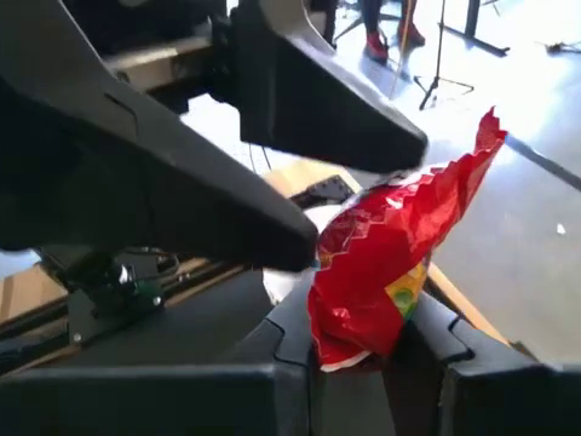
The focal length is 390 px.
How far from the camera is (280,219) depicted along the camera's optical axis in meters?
0.072

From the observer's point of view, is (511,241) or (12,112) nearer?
(12,112)

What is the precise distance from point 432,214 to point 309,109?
0.190 feet

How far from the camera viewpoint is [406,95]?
2.551 m

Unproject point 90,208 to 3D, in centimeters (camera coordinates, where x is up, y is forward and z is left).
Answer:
(0.2, 9.3, 4.6)

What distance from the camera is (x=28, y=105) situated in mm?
76

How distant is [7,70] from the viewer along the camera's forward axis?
0.244ft

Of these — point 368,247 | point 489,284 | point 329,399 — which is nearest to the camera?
point 368,247

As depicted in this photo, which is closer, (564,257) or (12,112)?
(12,112)

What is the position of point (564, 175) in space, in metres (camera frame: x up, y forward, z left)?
(0.206, 1.776, -1.317)

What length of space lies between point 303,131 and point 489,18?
380.6cm

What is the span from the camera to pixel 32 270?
2.204 feet

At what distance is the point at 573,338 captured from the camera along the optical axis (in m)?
1.245

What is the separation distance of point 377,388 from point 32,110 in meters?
0.437

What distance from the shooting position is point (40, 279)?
2.143 ft

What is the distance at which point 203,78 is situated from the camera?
5.38 inches

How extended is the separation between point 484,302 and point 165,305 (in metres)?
1.245

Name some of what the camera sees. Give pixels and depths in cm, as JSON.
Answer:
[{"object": "packet", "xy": [409, 230], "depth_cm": 6.9}]
